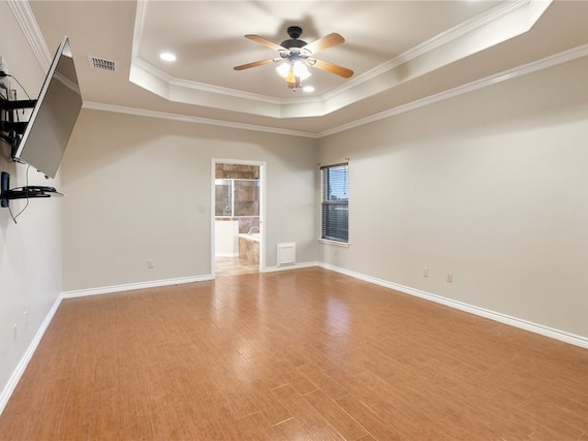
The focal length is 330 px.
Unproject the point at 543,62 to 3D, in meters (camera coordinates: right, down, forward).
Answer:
(2.49, -1.58, 3.18)

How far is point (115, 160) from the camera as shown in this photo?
16.2 ft

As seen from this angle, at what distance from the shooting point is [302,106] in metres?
5.44

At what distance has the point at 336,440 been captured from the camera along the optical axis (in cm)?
184

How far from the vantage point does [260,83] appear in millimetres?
4673

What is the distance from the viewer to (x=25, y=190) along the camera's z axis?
7.27 ft

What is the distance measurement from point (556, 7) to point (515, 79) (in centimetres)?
117

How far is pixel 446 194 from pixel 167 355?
3707mm

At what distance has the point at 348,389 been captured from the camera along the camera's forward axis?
7.65 ft

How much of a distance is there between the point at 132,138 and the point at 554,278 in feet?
18.6

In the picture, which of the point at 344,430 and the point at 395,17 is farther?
the point at 395,17

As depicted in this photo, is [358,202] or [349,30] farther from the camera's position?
[358,202]

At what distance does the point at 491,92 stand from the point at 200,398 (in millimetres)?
4204

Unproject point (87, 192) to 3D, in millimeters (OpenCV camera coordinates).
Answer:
(-2940, -398, 4778)

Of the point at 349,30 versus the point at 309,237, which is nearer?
the point at 349,30

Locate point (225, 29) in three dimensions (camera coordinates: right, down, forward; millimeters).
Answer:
(-668, -1885, 3252)

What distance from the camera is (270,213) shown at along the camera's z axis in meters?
6.33

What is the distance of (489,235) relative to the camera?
373 cm

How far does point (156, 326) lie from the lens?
3599 millimetres

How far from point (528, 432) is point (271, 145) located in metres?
5.48

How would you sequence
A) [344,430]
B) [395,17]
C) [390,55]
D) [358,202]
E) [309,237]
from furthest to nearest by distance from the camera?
[309,237] > [358,202] > [390,55] > [395,17] > [344,430]

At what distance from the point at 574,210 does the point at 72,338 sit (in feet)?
16.4

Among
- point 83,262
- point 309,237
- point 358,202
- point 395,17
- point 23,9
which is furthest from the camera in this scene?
point 309,237
